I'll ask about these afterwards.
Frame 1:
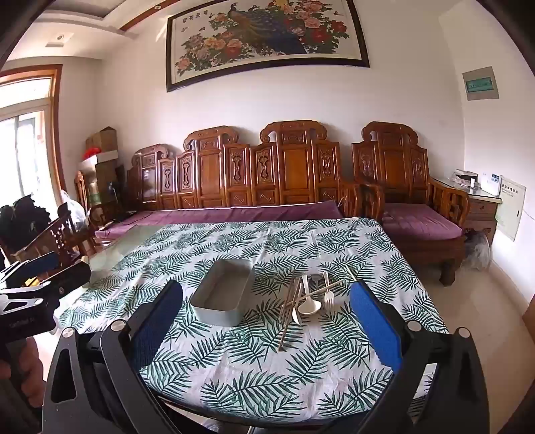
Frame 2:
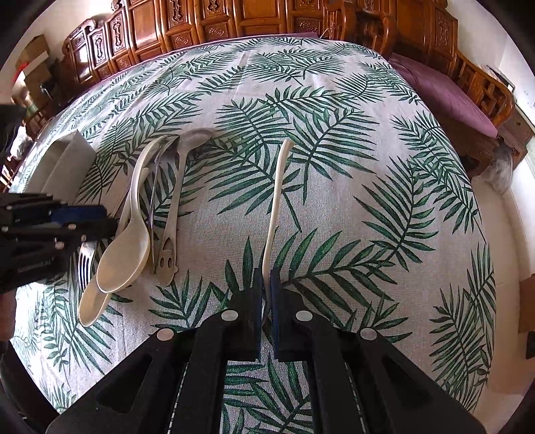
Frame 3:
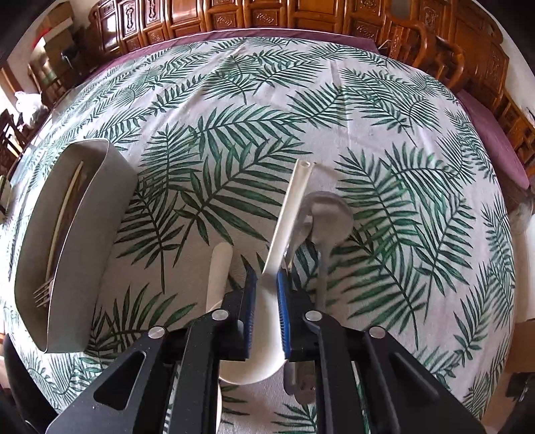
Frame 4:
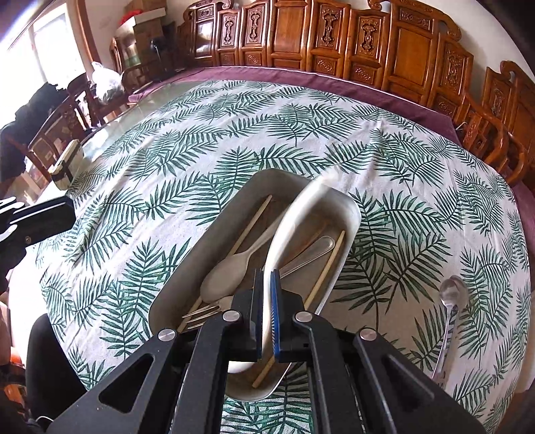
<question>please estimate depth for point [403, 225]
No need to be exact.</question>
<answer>232 mm</answer>
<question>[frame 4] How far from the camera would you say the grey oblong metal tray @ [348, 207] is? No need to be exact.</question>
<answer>198 mm</answer>
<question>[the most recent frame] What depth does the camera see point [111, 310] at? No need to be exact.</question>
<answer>195 mm</answer>
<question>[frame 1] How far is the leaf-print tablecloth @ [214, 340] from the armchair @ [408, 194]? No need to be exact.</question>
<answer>1666 mm</answer>
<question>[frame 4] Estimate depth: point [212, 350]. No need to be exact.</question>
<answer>60 mm</answer>
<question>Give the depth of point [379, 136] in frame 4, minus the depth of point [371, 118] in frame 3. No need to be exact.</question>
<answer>141 mm</answer>
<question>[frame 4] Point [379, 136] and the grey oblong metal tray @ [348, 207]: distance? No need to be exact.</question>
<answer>254 mm</answer>
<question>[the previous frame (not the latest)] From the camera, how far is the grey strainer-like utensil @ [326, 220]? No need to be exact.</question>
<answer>149 mm</answer>
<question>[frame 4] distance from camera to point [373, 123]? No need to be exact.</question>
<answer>372 mm</answer>
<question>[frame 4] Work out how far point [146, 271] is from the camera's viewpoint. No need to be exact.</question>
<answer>224 mm</answer>
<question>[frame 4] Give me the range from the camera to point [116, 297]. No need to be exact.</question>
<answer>204 mm</answer>
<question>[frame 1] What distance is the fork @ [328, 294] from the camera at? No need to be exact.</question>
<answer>469 mm</answer>
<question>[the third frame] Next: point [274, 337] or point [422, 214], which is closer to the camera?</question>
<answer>Point [274, 337]</answer>
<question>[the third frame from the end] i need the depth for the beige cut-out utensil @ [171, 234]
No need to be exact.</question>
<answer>146 mm</answer>
